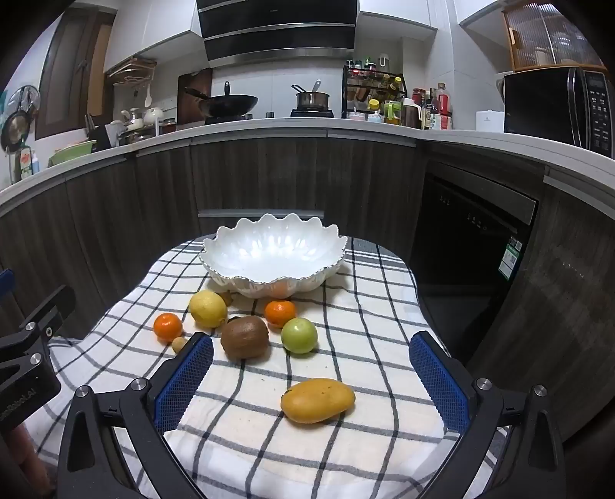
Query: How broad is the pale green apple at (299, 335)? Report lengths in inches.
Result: Somewhere near 1.9 in.
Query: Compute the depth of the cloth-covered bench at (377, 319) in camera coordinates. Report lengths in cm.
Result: 35.8 cm or so.
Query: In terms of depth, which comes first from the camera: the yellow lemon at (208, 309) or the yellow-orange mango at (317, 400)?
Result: The yellow-orange mango is closer to the camera.
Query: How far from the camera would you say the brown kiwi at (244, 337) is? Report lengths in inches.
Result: The depth is 10.5 in.
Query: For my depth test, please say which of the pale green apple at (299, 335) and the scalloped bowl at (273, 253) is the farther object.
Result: That's the scalloped bowl.
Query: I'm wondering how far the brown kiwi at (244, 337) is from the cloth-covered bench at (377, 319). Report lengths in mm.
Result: The distance is about 206 mm.
